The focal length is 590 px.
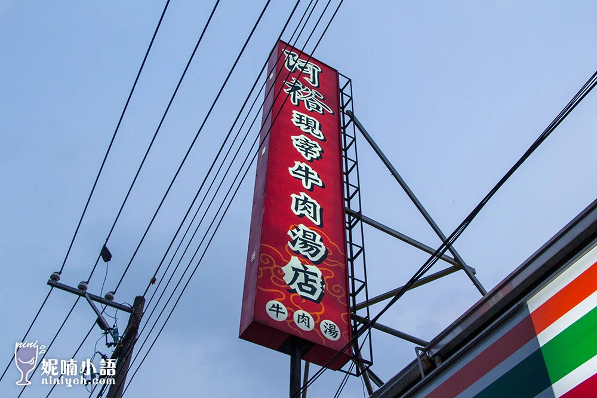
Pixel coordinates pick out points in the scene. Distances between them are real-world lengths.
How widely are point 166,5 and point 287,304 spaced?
15.1 feet

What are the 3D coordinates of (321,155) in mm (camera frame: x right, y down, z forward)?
(446, -851, 11500)

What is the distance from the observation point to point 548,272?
5320mm

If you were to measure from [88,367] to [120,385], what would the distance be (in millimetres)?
1608

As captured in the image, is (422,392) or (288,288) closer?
(422,392)

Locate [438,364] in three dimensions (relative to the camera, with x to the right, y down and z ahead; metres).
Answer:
(1.44, 1.70, 6.09)

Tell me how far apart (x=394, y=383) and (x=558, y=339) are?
7.43 ft

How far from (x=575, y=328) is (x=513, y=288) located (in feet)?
2.88

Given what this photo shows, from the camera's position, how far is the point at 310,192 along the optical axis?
10602 millimetres

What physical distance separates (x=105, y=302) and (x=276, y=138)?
14.8ft

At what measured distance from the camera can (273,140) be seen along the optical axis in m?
11.0

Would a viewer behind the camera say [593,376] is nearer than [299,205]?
Yes

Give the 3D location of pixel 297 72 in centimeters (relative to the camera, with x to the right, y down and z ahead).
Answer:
(-2, -282, 1319)

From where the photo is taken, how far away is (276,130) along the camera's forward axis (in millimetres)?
11266

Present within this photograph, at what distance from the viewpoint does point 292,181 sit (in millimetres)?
10562

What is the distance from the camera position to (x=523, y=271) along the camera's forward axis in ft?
18.0

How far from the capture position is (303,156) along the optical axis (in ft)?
36.6

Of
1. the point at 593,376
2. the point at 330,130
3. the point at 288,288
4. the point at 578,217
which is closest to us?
the point at 593,376

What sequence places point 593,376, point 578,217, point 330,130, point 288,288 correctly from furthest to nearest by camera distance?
1. point 330,130
2. point 288,288
3. point 578,217
4. point 593,376

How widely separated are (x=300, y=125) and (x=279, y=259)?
344 cm

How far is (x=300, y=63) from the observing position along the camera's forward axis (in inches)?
523

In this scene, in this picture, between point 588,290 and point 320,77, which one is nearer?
point 588,290

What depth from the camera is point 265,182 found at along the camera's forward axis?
1021 centimetres
